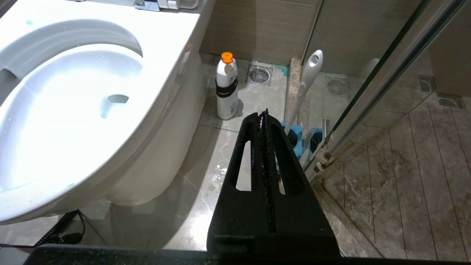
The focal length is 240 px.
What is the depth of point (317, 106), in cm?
52.9
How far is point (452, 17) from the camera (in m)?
0.208
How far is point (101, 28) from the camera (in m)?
0.522
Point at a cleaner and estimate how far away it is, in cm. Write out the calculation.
Pixel: (226, 88)
Edge pixels: (215, 86), (237, 86)
Apparent size = 237 − 215 = 22 px
Actual size ≈ 6.8 cm
Distance = focal length × actual size ÷ apparent size = 240 × 6.8 ÷ 22 = 74.2 cm
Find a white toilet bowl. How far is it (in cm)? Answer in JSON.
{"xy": [69, 106], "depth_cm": 55.7}
